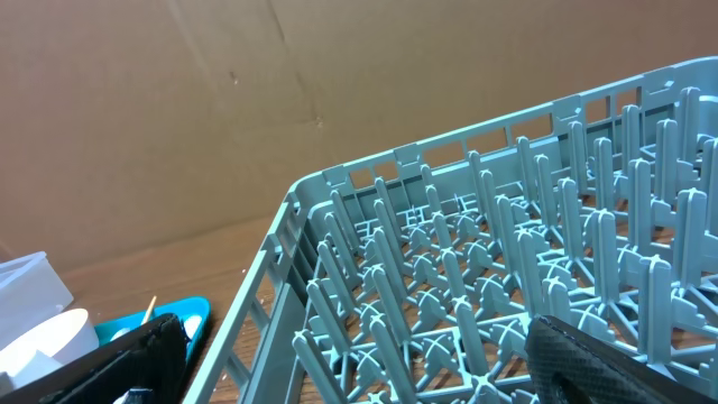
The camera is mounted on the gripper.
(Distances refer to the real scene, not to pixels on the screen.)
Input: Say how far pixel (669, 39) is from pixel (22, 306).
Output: About 100.3 cm.
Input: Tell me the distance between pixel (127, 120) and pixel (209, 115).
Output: About 15.2 cm.
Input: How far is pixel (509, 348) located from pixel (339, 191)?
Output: About 27.2 cm.
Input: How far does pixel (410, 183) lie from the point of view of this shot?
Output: About 45.2 cm.
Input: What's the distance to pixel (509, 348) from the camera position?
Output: About 25.2 cm.
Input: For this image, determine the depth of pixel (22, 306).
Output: About 54.5 cm.
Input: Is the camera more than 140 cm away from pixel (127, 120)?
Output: No.
